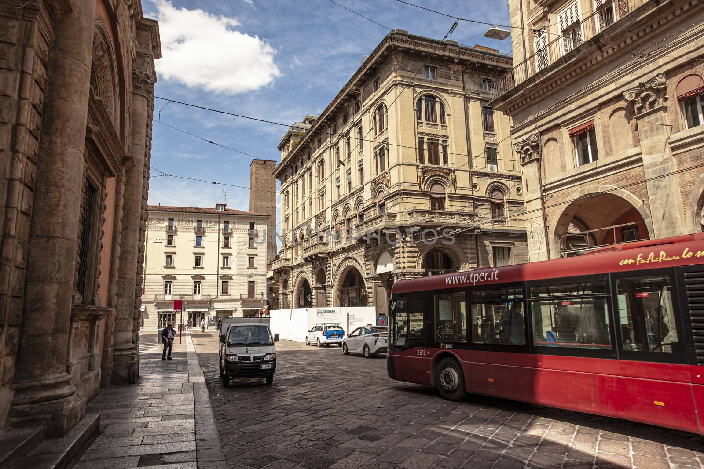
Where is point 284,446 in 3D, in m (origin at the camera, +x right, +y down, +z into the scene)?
(-0.90, 2.83, 6.06)

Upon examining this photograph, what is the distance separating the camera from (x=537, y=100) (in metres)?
17.2

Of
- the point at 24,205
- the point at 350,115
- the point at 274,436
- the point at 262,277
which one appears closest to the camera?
the point at 24,205

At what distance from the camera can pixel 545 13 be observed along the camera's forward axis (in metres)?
17.2

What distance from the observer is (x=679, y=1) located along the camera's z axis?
12.2 m

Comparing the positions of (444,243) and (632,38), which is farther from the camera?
(444,243)

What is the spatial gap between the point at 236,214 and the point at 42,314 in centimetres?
5232

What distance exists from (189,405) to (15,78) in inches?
235

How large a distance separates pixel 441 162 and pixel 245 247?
107 ft

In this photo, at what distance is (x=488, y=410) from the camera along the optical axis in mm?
8195

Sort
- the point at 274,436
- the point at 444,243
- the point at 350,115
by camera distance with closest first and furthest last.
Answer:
the point at 274,436 < the point at 444,243 < the point at 350,115

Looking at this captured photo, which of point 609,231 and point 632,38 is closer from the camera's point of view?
point 632,38

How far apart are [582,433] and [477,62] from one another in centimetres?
3061

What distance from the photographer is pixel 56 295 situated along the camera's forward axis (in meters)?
5.46

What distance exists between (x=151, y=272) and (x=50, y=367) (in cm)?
5059

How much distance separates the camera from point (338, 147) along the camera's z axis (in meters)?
38.9

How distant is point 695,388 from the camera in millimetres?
5750

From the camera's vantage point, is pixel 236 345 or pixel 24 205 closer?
pixel 24 205

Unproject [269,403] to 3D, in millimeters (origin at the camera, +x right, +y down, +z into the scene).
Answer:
(-1683, 3428, 9242)

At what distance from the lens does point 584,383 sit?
22.8 ft

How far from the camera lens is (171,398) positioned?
358 inches

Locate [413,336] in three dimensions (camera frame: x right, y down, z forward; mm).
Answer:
(1417, 2346, 10516)

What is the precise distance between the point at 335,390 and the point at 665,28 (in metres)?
13.4
